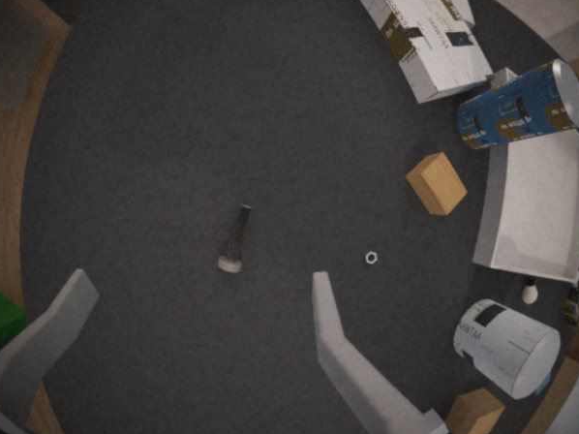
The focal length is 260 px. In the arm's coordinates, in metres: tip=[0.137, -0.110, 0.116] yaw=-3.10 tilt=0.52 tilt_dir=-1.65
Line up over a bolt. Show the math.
Bolt: pixel (235, 242)
Where the gripper would land: (228, 244)
Offset right in the image ≈ 0.008 m
Offset up in the image ≈ 0.004 m
Image right, in the arm's axes = (cos(yaw), sin(yaw)) = (cos(-3.10), sin(-3.10)) = (-0.999, -0.042)
Image up, in the arm's axes = (-sin(yaw), cos(yaw)) = (0.042, -0.999)
Move = offset right × image right + offset up × image up = 0.008 × (-0.999, -0.042) + 0.004 × (0.042, -0.999) = (-0.008, -0.004) m
Goal = tip + move = (0.137, -0.110) + (-0.008, -0.004) = (0.129, -0.114) m
Distance to move = √((-0.008)² + (-0.004)²) = 0.009 m
Lined up already (within 0.02 m)? 0.009 < 0.02, so yes
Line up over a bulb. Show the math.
Bulb: pixel (530, 291)
Where the gripper would land: (228, 244)
Offset right in the image ≈ 0.353 m
Offset up in the image ≈ -0.093 m
Image right, in the arm's axes = (cos(yaw), sin(yaw)) = (cos(-3.10), sin(-3.10)) = (-0.999, -0.042)
Image up, in the arm's axes = (-sin(yaw), cos(yaw)) = (0.042, -0.999)
Move = offset right × image right + offset up × image up = 0.353 × (-0.999, -0.042) + (-0.093) × (0.042, -0.999) = (-0.357, 0.078) m
Goal = tip + move = (0.137, -0.110) + (-0.357, 0.078) = (-0.220, -0.032) m
Distance to move = √((-0.357)² + 0.078²) = 0.365 m
Lined up already (within 0.02 m)? 0.365 ≥ 0.02, so no
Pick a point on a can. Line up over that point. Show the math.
Can: pixel (524, 108)
Where the gripper would land: (228, 244)
Offset right in the image ≈ 0.226 m
Offset up in the image ≈ 0.099 m
Image right, in the arm's axes = (cos(yaw), sin(yaw)) = (cos(-3.10), sin(-3.10)) = (-0.999, -0.042)
Image up, in the arm's axes = (-sin(yaw), cos(yaw)) = (0.042, -0.999)
Move = offset right × image right + offset up × image up = 0.226 × (-0.999, -0.042) + 0.099 × (0.042, -0.999) = (-0.222, -0.108) m
Goal = tip + move = (0.137, -0.110) + (-0.222, -0.108) = (-0.085, -0.218) m
Distance to move = √((-0.222)² + (-0.108)²) = 0.247 m
Lined up already (within 0.02 m)? 0.247 ≥ 0.02, so no
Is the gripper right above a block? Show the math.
Block: pixel (437, 184)
Where the gripper would land: (228, 244)
Offset right in the image ≈ 0.174 m
Offset up in the image ≈ 0.043 m
Image right, in the arm's axes = (cos(yaw), sin(yaw)) = (cos(-3.10), sin(-3.10)) = (-0.999, -0.042)
Image up, in the arm's axes = (-sin(yaw), cos(yaw)) = (0.042, -0.999)
Move = offset right × image right + offset up × image up = 0.174 × (-0.999, -0.042) + 0.043 × (0.042, -0.999) = (-0.172, -0.050) m
Goal = tip + move = (0.137, -0.110) + (-0.172, -0.050) = (-0.035, -0.160) m
Distance to move = √((-0.172)² + (-0.050)²) = 0.179 m
Lined up (within 0.02 m)? 0.179 ≥ 0.02, so no
